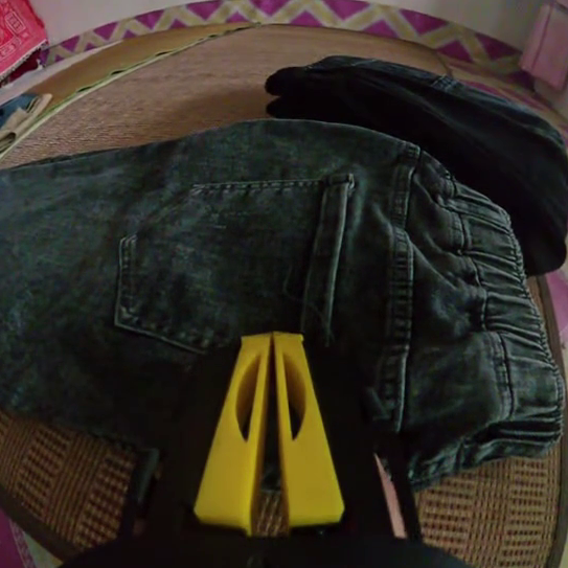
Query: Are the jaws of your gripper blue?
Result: No, they're yellow.
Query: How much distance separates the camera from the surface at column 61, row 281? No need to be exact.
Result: Measured from the camera, the surface at column 61, row 281 is 23 cm away.
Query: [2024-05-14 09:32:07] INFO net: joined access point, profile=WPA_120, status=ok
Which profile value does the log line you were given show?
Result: WPA_120
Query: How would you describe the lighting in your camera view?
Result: The lighting is dim, leaving the darker areas with little visible detail.
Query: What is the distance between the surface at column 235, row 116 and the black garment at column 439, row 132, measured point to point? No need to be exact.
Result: As the crow flies, the surface at column 235, row 116 to the black garment at column 439, row 132 is 33 cm.
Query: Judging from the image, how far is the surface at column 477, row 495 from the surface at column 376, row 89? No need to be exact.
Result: The real-world distance between the surface at column 477, row 495 and the surface at column 376, row 89 is approximately 41 cm.
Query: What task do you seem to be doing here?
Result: I seem to be handling or folding a pair of dark denim pants laid on a woven surface.
